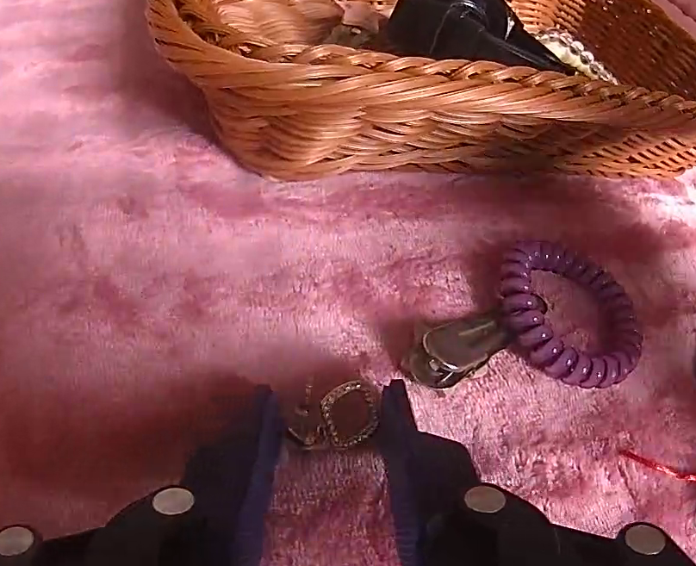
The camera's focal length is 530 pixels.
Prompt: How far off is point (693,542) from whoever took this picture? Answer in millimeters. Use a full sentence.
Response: Seen from the camera, point (693,542) lies at a depth of 119 mm.

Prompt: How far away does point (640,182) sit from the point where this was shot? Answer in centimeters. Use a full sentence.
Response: Measured from the camera, point (640,182) is 23.2 cm away.

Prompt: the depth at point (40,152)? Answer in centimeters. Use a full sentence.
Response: Measured from the camera, point (40,152) is 15.5 cm away.

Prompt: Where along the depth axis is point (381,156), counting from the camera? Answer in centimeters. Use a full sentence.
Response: Point (381,156) is at a depth of 17.5 cm.

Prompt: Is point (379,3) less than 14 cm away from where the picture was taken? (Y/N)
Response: N

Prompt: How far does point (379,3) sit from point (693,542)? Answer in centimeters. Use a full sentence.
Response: Point (693,542) and point (379,3) sit about 29.3 cm from each other.

